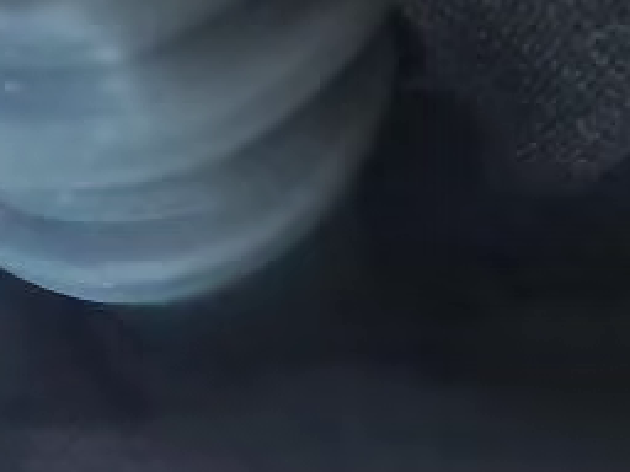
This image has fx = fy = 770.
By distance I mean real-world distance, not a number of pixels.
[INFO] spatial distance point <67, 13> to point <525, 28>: 4.0 cm
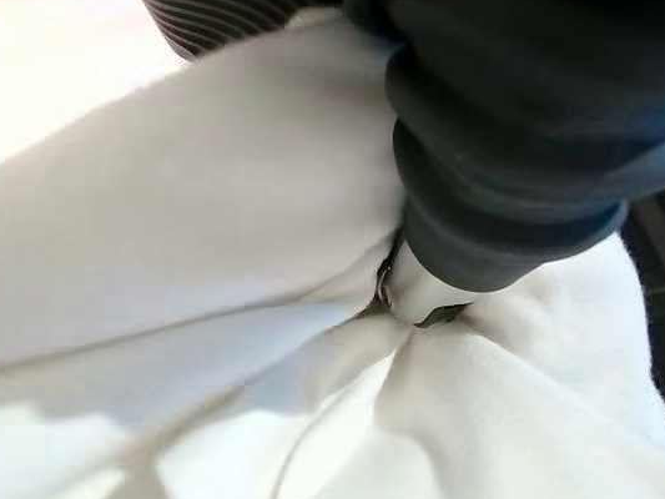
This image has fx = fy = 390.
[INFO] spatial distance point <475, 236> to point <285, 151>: 3.8 cm
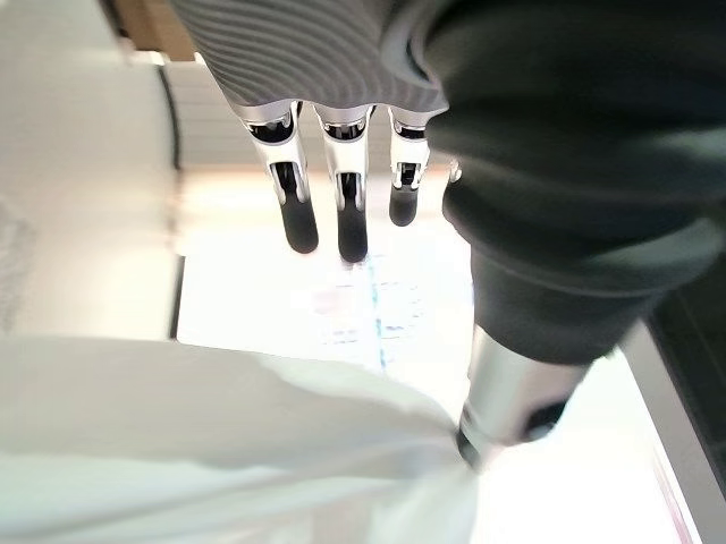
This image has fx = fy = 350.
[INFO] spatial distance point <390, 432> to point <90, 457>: 11.9 cm
